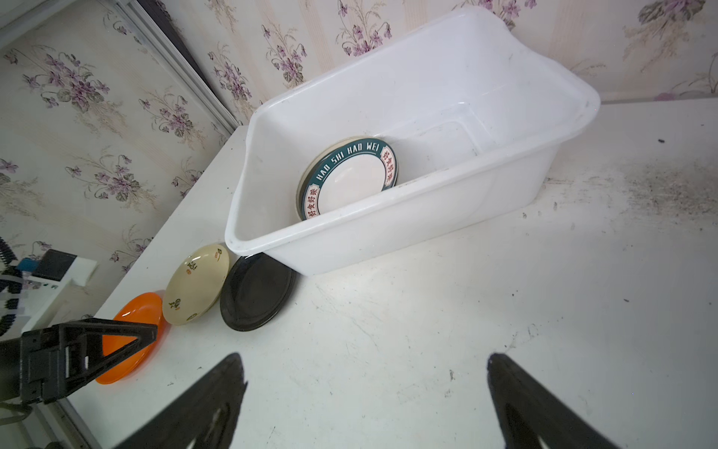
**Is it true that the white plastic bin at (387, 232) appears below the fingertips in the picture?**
no

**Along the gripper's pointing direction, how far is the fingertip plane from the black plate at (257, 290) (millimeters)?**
278 millimetres

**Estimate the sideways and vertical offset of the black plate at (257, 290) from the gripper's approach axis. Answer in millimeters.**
left by 179 millimetres, then down by 206 millimetres

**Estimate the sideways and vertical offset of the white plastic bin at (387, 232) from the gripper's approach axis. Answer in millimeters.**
right by 34 millimetres, then down by 66 millimetres

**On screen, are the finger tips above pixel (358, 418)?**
yes

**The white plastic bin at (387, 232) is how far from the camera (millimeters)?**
318 millimetres

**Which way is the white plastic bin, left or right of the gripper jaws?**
right

